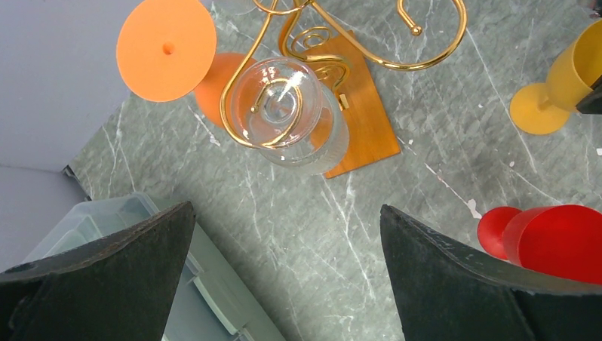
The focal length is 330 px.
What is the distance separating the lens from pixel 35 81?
51.3 centimetres

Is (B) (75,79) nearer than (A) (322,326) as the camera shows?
No

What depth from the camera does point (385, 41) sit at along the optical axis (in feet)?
1.727

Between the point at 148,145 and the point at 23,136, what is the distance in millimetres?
210

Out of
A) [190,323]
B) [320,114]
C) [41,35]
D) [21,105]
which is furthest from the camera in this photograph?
[21,105]

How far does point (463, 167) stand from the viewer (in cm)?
48.2

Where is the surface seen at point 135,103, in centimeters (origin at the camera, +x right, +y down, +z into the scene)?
(-32.9, -13.3, 64.2)

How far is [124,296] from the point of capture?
0.297ft

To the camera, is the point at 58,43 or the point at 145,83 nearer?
the point at 145,83

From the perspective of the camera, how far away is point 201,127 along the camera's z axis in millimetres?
599

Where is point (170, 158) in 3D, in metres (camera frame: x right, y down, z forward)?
(-0.247, -0.022, 0.610)

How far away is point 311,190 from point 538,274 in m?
0.461

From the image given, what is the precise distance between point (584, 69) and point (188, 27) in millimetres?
410

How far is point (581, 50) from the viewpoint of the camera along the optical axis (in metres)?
0.340

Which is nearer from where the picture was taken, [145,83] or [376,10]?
[145,83]

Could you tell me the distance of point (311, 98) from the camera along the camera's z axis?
19.2cm

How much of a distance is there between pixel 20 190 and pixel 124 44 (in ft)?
1.780

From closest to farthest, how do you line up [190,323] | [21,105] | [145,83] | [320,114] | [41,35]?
[320,114] < [145,83] < [190,323] < [41,35] < [21,105]

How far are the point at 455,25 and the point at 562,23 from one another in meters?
0.141

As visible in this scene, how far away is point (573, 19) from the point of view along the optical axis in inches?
18.18

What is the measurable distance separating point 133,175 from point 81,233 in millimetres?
248

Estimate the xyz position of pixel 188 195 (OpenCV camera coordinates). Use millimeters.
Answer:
(-205, 46, 593)

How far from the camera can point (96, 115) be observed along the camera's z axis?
0.638m
